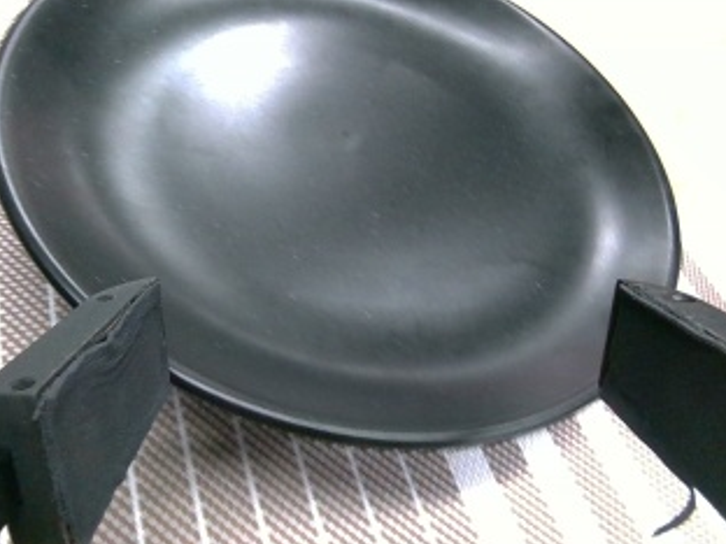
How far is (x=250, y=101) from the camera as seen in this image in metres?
0.175

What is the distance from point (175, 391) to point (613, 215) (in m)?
0.152

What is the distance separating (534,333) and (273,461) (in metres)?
0.080

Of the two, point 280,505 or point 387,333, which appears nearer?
point 280,505

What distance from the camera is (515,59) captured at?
0.216 meters

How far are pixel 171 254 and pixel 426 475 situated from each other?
0.293 ft

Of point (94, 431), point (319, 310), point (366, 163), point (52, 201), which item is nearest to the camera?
point (94, 431)

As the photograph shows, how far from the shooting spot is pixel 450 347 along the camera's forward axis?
142mm

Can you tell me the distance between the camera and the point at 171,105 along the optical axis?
16.1 cm

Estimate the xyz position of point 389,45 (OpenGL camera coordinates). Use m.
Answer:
(0.011, 0.096, -0.214)

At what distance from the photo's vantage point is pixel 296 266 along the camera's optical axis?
149 mm

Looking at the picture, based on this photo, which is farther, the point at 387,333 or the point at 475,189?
the point at 475,189

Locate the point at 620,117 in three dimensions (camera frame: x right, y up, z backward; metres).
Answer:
(0.098, 0.059, -0.196)

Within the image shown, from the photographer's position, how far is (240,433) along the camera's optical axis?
124 mm

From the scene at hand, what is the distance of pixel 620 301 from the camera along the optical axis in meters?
0.085

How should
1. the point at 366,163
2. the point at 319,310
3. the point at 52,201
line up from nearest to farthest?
the point at 52,201 < the point at 319,310 < the point at 366,163

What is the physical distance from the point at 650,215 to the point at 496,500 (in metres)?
0.107

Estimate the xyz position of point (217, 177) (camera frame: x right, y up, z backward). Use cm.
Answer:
(-4.5, 2.9, -15.6)

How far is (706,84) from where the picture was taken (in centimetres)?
29.2

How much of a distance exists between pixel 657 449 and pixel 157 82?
166mm

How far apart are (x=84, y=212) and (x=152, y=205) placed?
0.020 m

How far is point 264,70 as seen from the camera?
0.608ft
